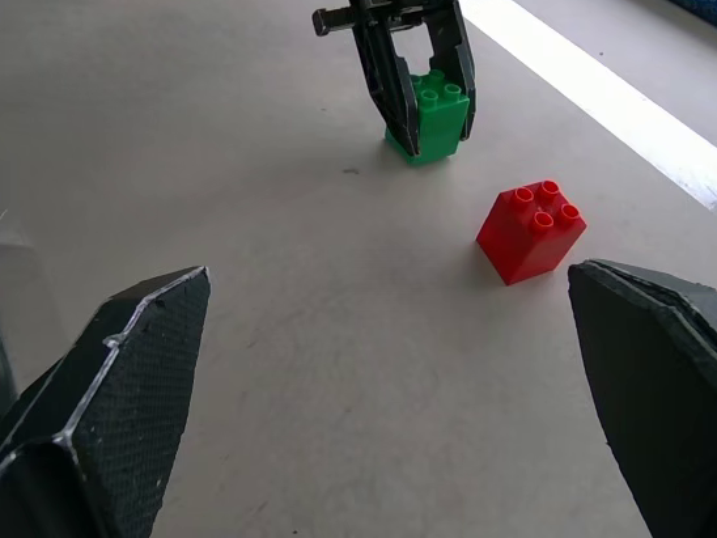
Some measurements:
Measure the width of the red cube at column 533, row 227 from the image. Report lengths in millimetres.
44 millimetres

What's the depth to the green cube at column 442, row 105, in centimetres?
26.7 centimetres

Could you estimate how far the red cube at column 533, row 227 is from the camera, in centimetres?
22.1 centimetres

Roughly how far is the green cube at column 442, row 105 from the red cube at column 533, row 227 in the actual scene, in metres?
0.083 metres

